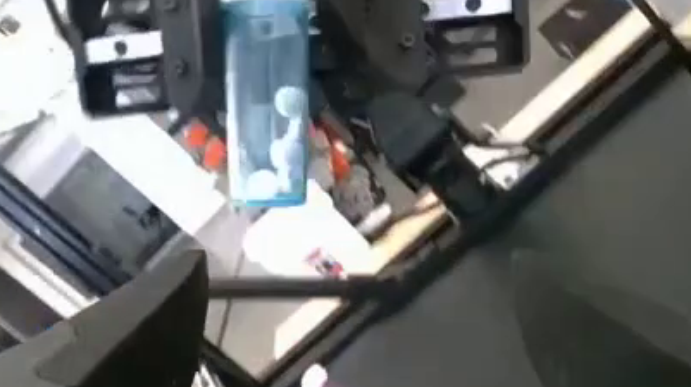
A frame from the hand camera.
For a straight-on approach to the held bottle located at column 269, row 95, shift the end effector 0.8 inches left and 0.9 inches up.
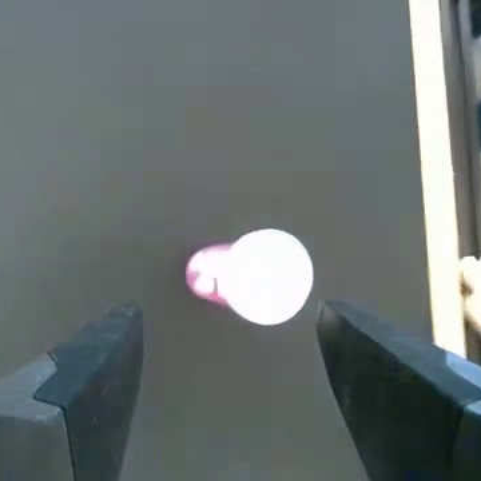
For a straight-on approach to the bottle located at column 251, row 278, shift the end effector 0.3 inches right and 0.2 inches up.
